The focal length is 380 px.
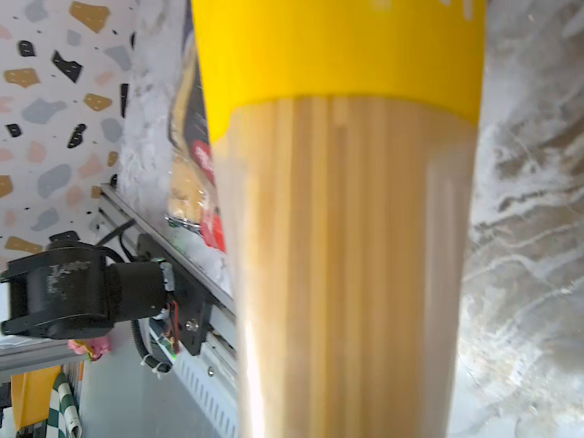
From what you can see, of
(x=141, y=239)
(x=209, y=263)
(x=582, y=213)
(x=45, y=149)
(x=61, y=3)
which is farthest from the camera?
(x=45, y=149)

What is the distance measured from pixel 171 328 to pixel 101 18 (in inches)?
19.14

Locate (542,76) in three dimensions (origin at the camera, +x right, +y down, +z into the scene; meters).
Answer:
(0.128, -0.068, 0.182)

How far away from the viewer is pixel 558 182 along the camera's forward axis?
0.176 meters

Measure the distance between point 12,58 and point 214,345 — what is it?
1.666ft

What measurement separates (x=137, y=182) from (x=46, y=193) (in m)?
0.192

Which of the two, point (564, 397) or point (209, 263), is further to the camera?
point (209, 263)

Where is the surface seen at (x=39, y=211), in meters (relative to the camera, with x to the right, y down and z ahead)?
(-0.411, -0.011, 0.678)

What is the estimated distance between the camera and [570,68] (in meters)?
0.173

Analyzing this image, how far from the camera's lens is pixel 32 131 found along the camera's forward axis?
0.642m

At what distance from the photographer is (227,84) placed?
2.38 inches

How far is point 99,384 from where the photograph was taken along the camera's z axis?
0.696 meters

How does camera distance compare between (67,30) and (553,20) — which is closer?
(553,20)

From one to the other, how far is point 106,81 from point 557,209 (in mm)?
698

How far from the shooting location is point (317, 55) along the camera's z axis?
0.055 m

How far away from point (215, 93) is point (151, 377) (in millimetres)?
540

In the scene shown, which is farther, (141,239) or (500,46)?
(141,239)

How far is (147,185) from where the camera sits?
566 mm

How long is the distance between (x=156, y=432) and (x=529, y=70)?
55.2 cm

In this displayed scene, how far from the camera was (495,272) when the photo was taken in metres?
0.197

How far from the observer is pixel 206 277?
0.433 m

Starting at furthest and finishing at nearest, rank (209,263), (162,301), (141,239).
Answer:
(141,239), (162,301), (209,263)

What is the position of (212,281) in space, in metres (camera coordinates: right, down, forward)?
(-0.083, 0.063, 0.425)
